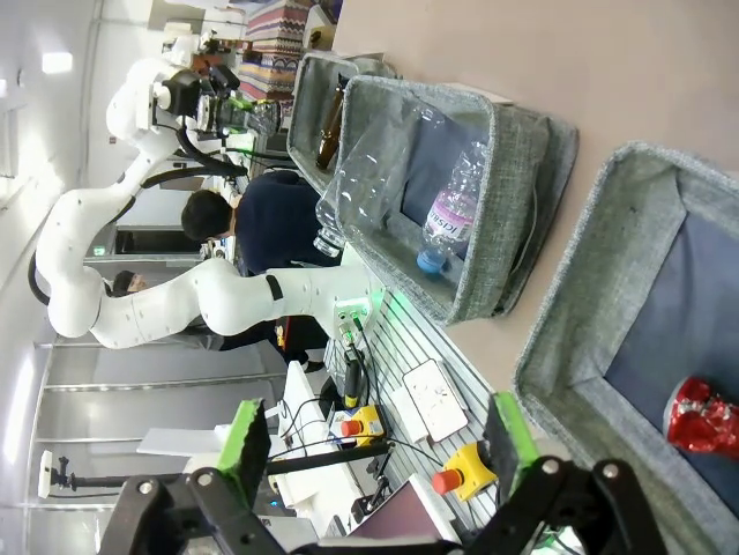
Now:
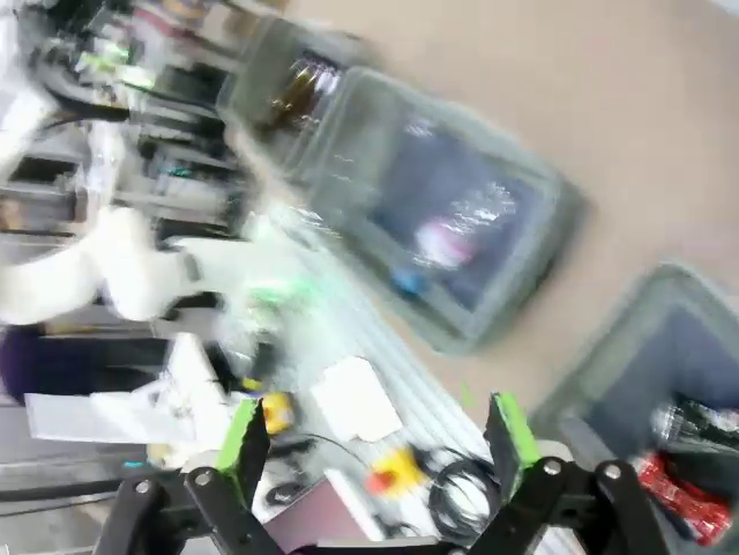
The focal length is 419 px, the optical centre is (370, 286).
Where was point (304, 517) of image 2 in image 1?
[388, 523]
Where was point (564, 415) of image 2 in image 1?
[583, 376]
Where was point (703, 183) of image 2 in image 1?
[677, 69]
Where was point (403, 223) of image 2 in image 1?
[423, 209]
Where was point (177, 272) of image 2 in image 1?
[261, 294]
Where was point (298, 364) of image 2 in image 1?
[386, 376]
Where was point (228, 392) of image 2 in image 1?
[329, 411]
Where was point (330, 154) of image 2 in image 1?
[345, 158]
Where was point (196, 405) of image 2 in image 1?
[302, 424]
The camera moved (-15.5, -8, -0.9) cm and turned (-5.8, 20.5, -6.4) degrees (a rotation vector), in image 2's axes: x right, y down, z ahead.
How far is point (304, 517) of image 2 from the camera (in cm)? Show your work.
Match in image 1: (388, 523)
Lens distortion: too large to triangulate
Depth by eye ≈ 76.7 cm
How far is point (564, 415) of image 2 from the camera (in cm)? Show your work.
Match in image 1: (583, 376)
Lens distortion: too large to triangulate
Depth by eye ≈ 39.6 cm
